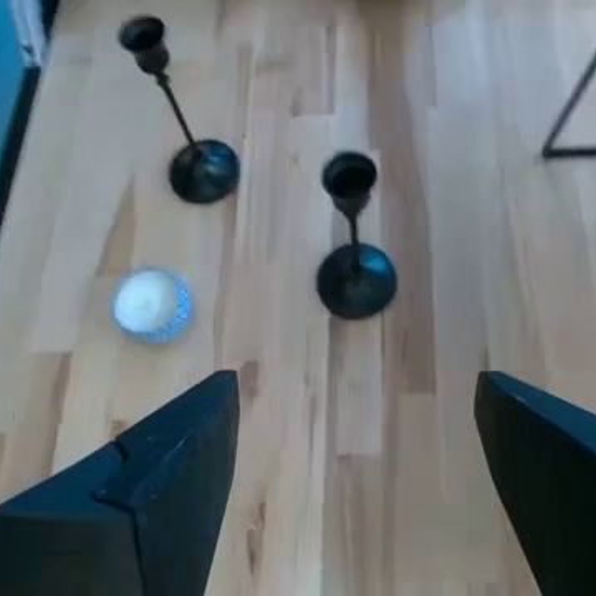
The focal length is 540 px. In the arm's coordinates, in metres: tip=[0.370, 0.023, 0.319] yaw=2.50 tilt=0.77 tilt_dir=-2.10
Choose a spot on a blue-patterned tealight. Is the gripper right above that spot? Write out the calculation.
Blue-patterned tealight: pixel (153, 298)
Spot straight below the gripper: (375, 493)
Gap right in the picture ≈ -0.178 m
Gap up in the picture ≈ 0.151 m
Picture right, in the arm's axes = (cos(yaw), sin(yaw)) = (cos(2.50), sin(2.50)) = (-0.801, 0.598)
Picture up, in the arm's axes = (-sin(yaw), cos(yaw)) = (-0.598, -0.801)
Move = gap right × picture right + gap up × picture up = -0.178 × (-0.801, 0.598) + 0.151 × (-0.598, -0.801) = (0.052, -0.227) m
Target = tip + move = (0.370, 0.023) + (0.052, -0.227) = (0.422, -0.204) m
Distance to move = √(0.052² + (-0.227)²) = 0.233 m
Lined up (within 0.02 m)? 0.233 ≥ 0.02, so no
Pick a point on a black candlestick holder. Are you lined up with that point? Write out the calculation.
Black candlestick holder: pixel (204, 166)
Spot straight below the gripper: (375, 493)
Gap right in the picture ≈ -0.146 m
Gap up in the picture ≈ 0.282 m
Picture right, in the arm's axes = (cos(yaw), sin(yaw)) = (cos(2.50), sin(2.50)) = (-0.801, 0.598)
Picture up, in the arm's axes = (-sin(yaw), cos(yaw)) = (-0.598, -0.801)
Move = gap right × picture right + gap up × picture up = -0.146 × (-0.801, 0.598) + 0.282 × (-0.598, -0.801) = (-0.052, -0.313) m
Target = tip + move = (0.370, 0.023) + (-0.052, -0.313) = (0.318, -0.290) m
Distance to move = √((-0.052)² + (-0.313)²) = 0.317 m
Lined up (within 0.02 m)? 0.317 ≥ 0.02, so no
